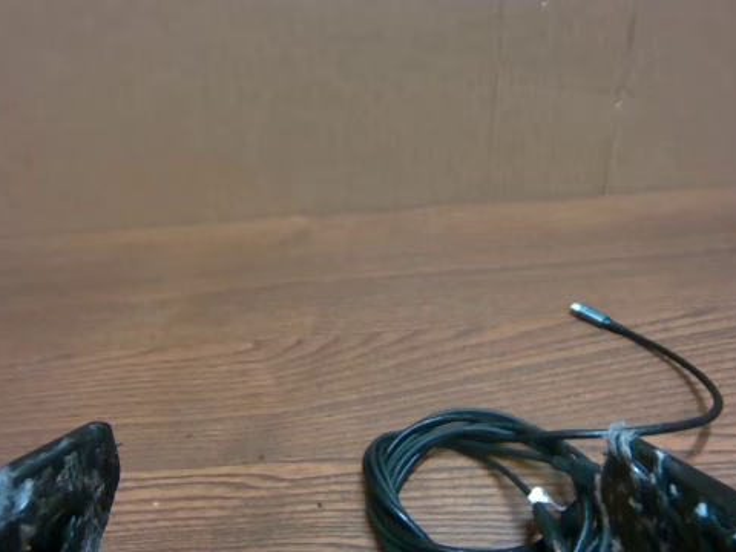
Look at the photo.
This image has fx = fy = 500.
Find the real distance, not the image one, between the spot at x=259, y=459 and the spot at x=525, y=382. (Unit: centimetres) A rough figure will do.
~18 centimetres.
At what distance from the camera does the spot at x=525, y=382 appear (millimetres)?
~343 millimetres.
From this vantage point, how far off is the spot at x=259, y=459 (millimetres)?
~300 millimetres.
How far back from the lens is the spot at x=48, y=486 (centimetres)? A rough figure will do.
~7 centimetres.
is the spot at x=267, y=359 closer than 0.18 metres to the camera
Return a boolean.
False
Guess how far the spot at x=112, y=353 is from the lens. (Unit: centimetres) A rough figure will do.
~40 centimetres.
